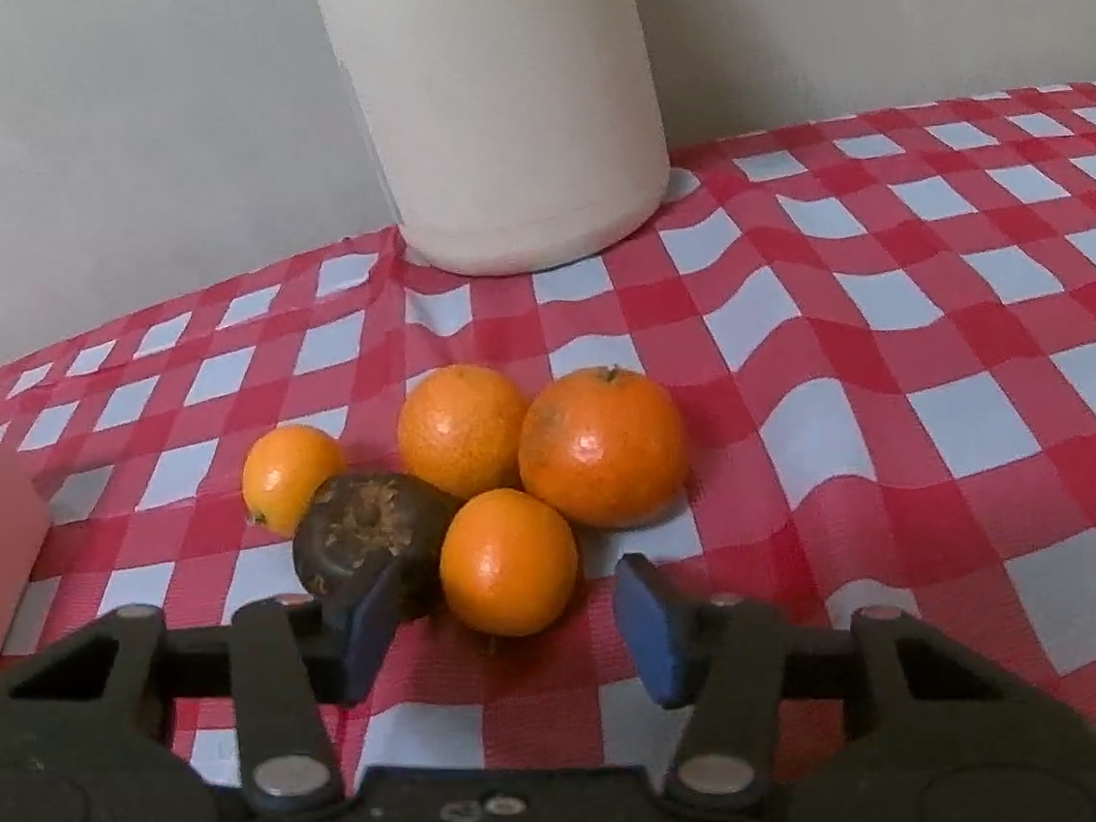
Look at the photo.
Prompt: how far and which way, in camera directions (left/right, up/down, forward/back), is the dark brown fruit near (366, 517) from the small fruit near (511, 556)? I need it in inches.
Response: left 1.4 in, then up 0.2 in, then forward 0.9 in

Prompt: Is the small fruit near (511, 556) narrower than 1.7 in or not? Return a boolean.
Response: true

